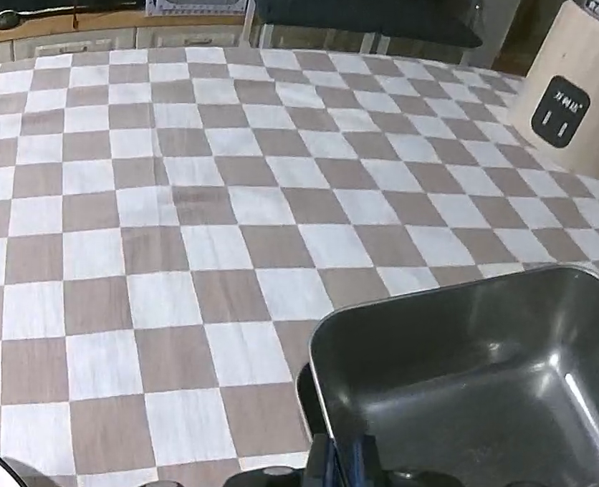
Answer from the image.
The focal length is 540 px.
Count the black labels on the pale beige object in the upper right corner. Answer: There is one black label on it.
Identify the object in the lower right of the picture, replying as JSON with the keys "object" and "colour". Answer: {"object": "rectangular metal tray with rounded corners", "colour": "dark grey"}
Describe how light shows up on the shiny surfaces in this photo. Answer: Bright highlights reflect off the inside of the dark metal container.
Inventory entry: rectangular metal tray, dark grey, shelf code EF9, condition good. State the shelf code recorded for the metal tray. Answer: The shelf code recorded for the metal tray is EF9.
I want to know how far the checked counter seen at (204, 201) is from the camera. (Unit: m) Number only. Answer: 0.357
